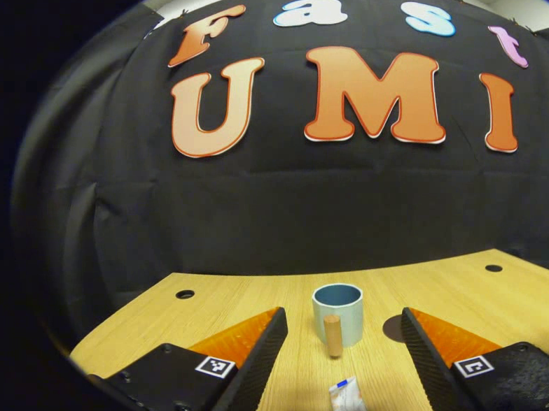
Prompt: please estimate depth for the spot at pixel [380, 105]
Response: It's roughly 48.0 centimetres from the lens.

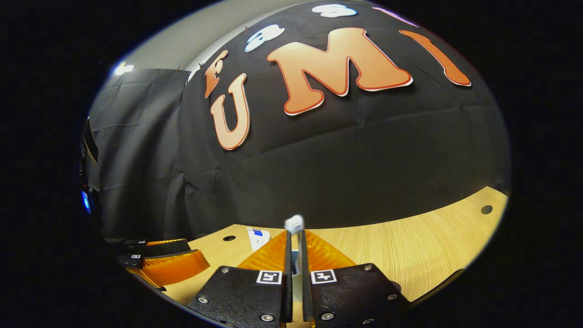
Prompt: please estimate depth for the spot at pixel [350, 207]
Response: It's roughly 35.8 centimetres from the lens.

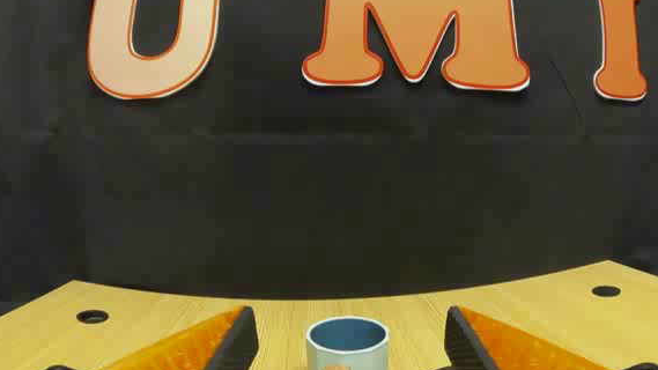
Prompt: please estimate depth for the spot at pixel [488, 347]
Response: It's roughly 10.2 centimetres from the lens.

